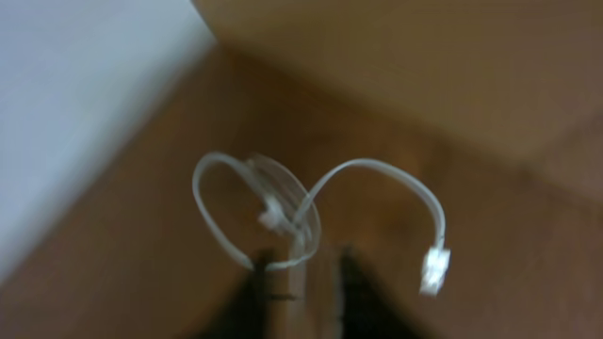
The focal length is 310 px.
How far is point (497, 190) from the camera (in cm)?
29.3
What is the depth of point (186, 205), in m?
0.356
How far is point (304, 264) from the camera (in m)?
0.302
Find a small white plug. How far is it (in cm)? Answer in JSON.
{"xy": [436, 260], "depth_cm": 27.9}
